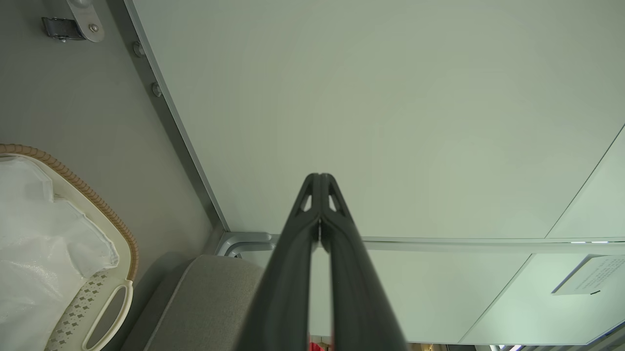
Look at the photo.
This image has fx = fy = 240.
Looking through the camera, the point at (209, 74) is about 55.1 cm away.
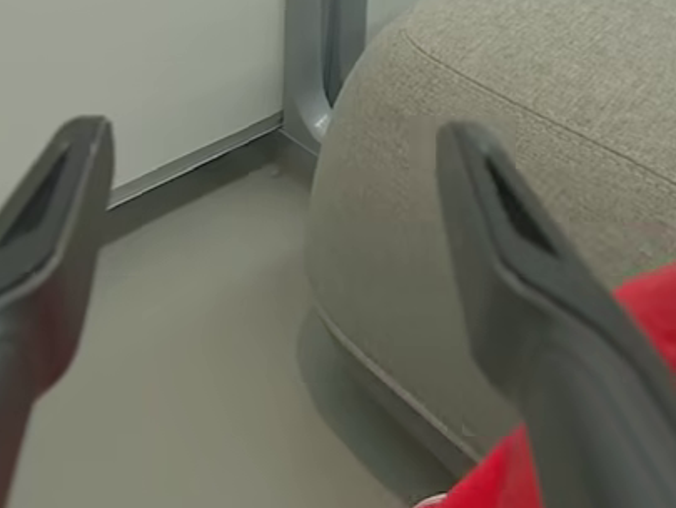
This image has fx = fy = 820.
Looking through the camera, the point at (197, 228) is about 79.8 cm away.
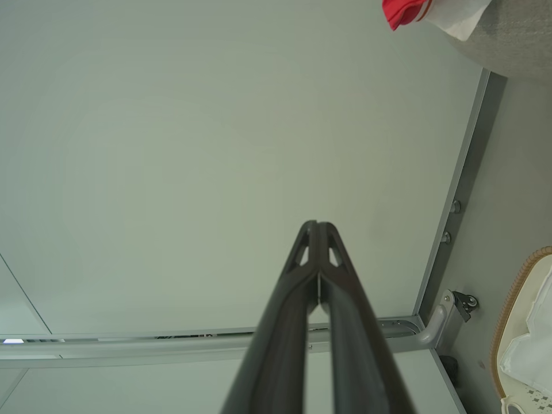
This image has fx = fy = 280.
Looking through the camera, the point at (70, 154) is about 63.1 cm away.
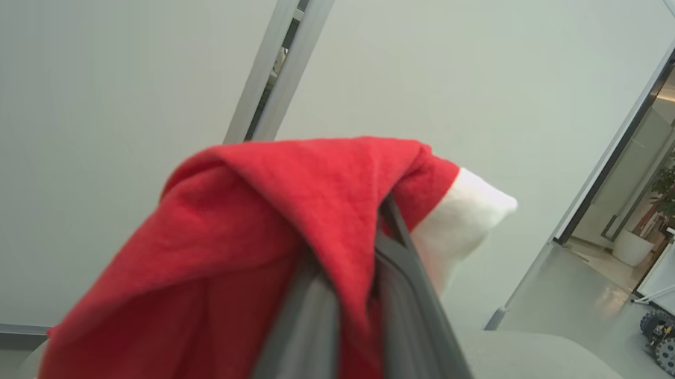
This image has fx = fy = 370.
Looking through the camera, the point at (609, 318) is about 240.5 cm away.
